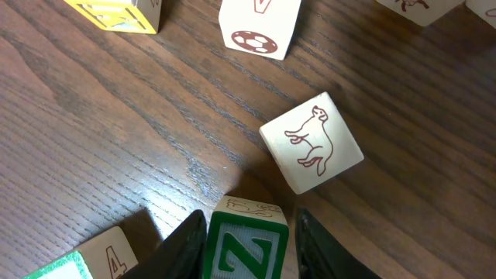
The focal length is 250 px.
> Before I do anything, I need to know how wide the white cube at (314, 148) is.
3.0 cm
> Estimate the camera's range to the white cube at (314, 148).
9.6 cm
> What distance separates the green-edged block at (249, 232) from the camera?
8.5 cm
